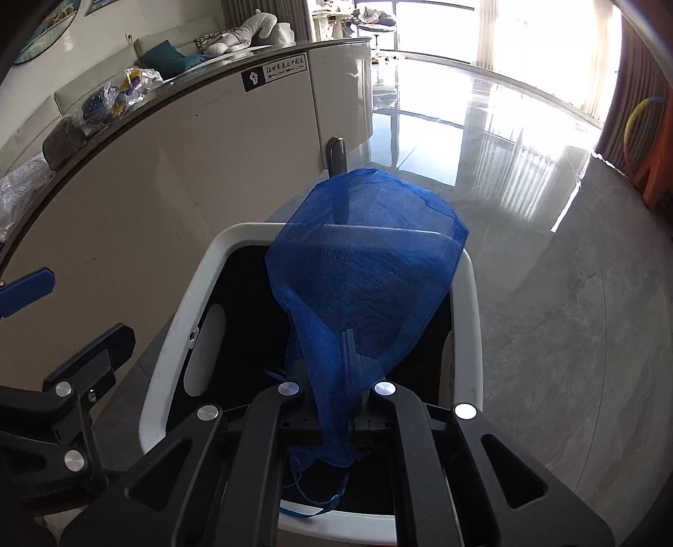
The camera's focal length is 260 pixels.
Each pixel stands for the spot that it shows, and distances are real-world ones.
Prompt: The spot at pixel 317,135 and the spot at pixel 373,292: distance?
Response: about 363 millimetres

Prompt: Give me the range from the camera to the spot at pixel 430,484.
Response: about 41 millimetres

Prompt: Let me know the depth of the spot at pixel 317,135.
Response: about 369 millimetres

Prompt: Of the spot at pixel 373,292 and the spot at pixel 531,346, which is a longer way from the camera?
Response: the spot at pixel 531,346

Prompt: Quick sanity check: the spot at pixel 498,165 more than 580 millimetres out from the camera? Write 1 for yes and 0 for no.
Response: 1

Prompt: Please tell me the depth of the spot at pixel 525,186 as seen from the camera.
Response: about 658 millimetres

